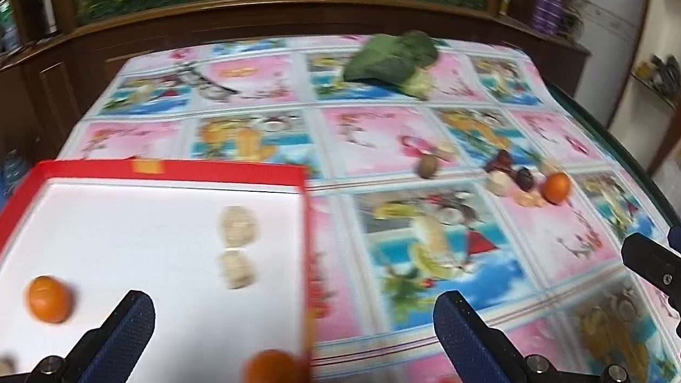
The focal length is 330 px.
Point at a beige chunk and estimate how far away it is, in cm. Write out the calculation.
Pixel: (236, 265)
Endpoints: (231, 249), (243, 287)
Span in the image = √((243 − 231)² + (287 − 249)²) = 40 px
True span ≈ 2.4 cm
Depth = focal length × true span / span in the image = 330 × 2.4 / 40 = 19.8 cm
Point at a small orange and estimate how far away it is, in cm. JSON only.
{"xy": [50, 302], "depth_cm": 15.5}
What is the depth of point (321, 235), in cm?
23.9
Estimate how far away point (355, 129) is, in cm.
34.3
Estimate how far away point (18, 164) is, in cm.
100.6
